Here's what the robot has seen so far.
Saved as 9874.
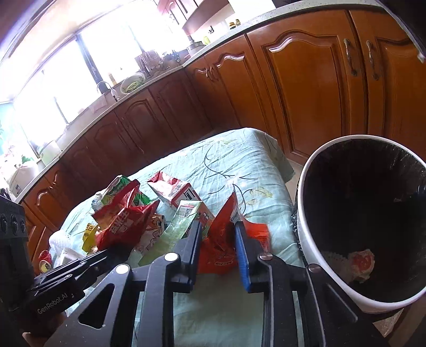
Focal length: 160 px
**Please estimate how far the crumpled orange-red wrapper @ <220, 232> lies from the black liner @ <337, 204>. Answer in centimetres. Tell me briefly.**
~18.5 cm

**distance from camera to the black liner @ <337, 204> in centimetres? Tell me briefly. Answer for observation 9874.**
Somewhere near 18.8 cm.

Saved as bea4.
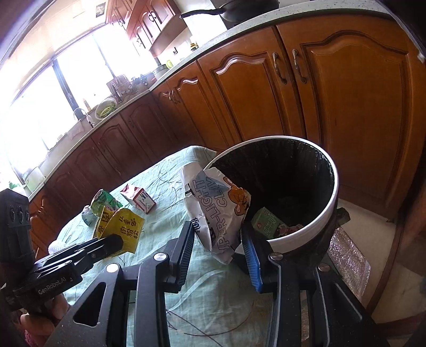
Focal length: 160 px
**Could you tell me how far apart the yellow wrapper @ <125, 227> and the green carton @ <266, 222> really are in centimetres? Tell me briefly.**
23.1 cm

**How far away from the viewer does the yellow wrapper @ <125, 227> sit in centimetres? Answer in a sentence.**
The depth is 15.5 cm.

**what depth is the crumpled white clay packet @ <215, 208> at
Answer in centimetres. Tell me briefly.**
Close to 11.1 cm.

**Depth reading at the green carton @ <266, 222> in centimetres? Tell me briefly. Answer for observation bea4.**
Somewhere near 28.3 cm.

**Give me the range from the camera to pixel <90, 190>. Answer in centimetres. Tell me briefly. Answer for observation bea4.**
125.9 cm.

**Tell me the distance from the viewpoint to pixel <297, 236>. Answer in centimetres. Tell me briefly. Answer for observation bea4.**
Depth: 13.3 cm.

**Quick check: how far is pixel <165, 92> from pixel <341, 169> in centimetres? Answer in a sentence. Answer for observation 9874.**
The distance is about 144.2 cm.

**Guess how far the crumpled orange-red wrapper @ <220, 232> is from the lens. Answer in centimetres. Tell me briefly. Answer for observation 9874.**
About 11.6 cm from the camera.

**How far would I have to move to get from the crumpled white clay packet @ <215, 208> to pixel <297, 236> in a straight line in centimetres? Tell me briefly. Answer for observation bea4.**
Roughly 8.6 cm in a straight line.

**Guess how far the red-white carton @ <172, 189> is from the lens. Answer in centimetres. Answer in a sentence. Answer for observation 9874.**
I'd say 19.6 cm.

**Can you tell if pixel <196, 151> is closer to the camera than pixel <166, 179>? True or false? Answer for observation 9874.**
False

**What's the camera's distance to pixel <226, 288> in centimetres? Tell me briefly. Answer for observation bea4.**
15.8 cm.

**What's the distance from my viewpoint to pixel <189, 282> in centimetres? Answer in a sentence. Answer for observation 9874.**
I'd estimate 6.6 cm.

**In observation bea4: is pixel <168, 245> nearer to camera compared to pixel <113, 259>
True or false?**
True

